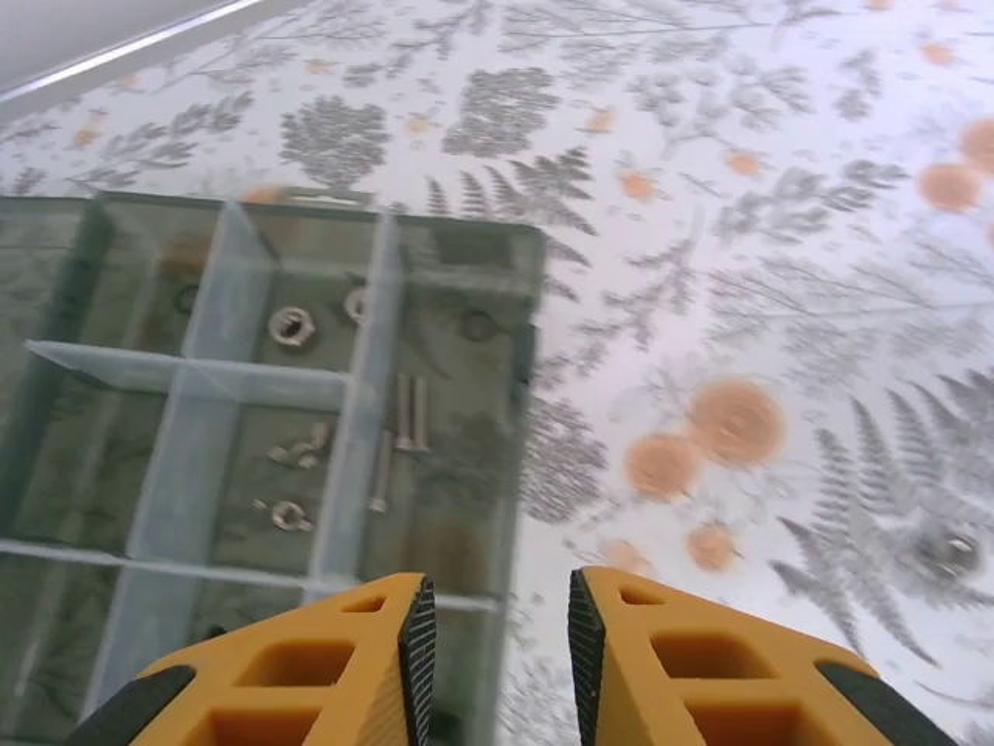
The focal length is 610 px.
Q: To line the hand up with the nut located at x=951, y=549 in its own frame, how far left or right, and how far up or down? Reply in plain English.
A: The in-plane displacement from the gripper axis to the nut located at x=951, y=549 amounts to 19.1 centimetres right and 10.5 centimetres down.
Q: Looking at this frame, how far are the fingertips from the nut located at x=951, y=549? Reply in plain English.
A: From the fingertips, the distance to the nut located at x=951, y=549 comes to 25.5 centimetres.
